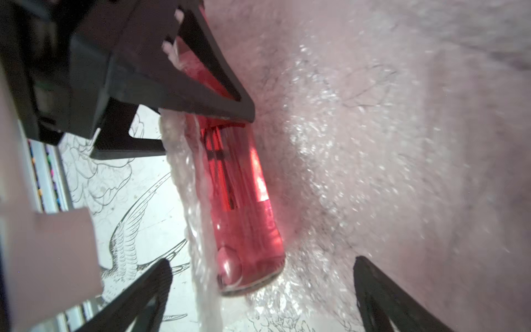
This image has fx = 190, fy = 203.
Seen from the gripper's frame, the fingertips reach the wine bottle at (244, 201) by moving 1.2 centimetres to the left, 1.7 centimetres up and 3.0 centimetres forward.
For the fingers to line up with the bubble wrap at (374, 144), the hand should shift 8.1 centimetres to the right.
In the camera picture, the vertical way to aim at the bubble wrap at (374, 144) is up.
